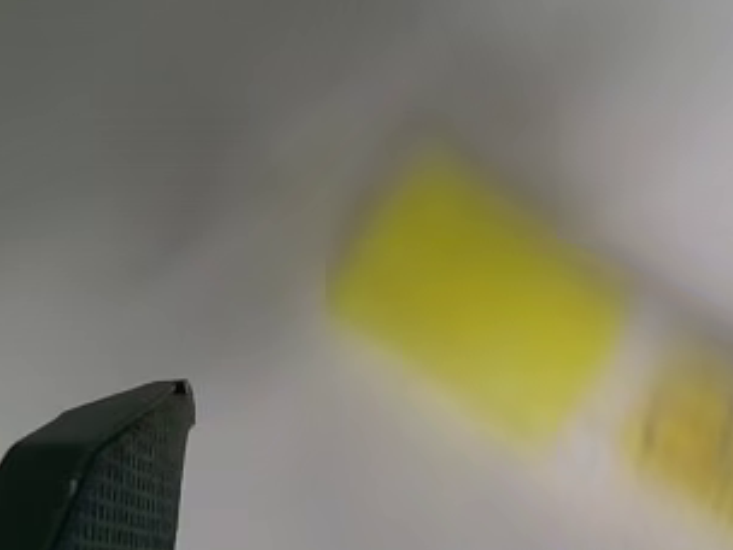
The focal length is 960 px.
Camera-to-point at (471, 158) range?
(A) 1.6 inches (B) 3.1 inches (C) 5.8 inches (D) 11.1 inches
C
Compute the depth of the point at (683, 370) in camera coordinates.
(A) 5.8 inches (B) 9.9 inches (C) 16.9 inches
A
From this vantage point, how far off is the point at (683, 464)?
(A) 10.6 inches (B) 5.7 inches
B
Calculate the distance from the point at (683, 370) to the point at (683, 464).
0.6 inches
